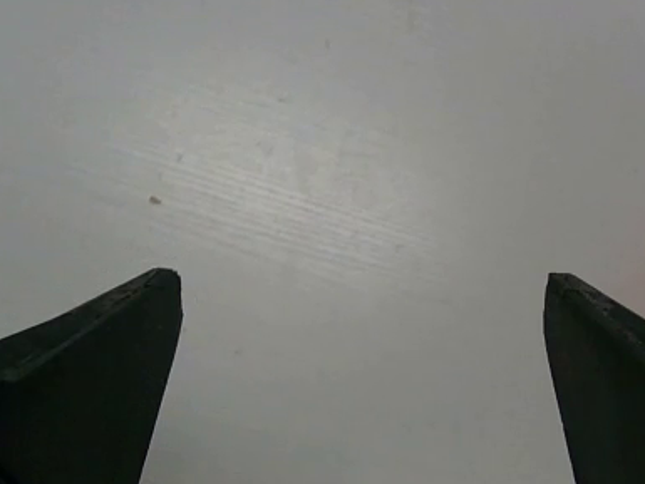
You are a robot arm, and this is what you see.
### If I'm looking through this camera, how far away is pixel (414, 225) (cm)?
I'd estimate 44 cm.

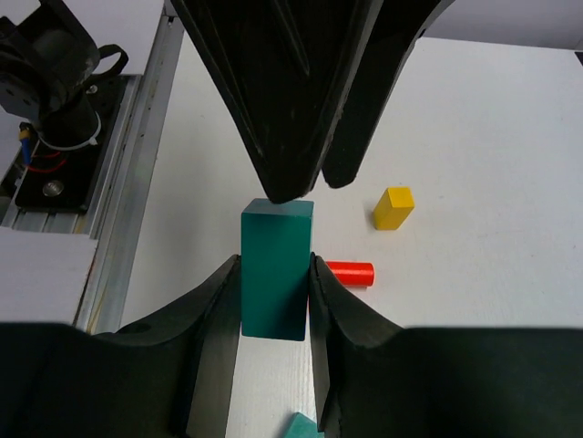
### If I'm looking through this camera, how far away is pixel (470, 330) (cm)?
I'd estimate 3 cm.

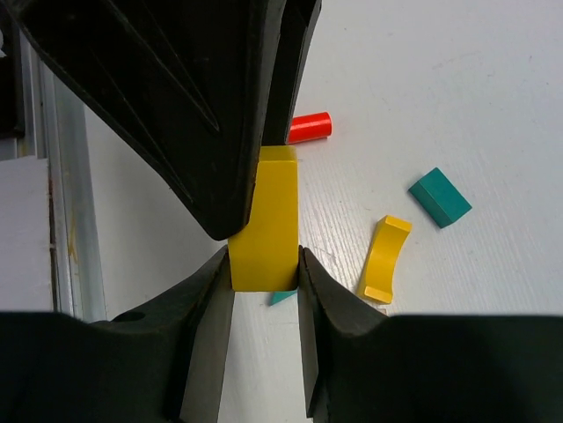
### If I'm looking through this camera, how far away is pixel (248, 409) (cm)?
I'd estimate 28 cm.

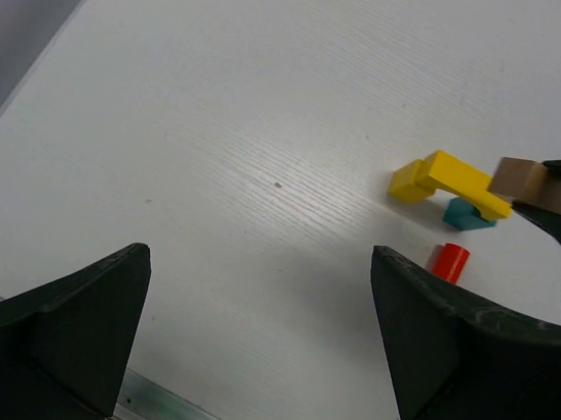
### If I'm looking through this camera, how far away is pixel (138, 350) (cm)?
I'd estimate 35 cm.

